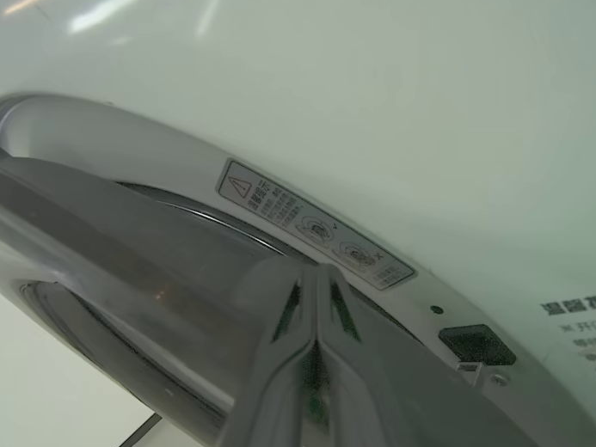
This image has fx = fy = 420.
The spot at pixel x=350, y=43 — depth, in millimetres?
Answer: The depth is 94mm.
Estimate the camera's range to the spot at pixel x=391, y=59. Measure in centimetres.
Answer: That's 9.3cm.
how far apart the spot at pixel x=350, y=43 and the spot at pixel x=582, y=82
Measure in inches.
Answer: I'd say 1.8in.
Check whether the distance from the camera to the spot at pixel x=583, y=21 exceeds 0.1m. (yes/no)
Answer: No.
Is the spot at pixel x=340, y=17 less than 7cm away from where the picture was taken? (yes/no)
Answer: No.
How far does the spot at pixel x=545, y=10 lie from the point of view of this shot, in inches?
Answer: The spot at pixel x=545, y=10 sits about 2.9in away.
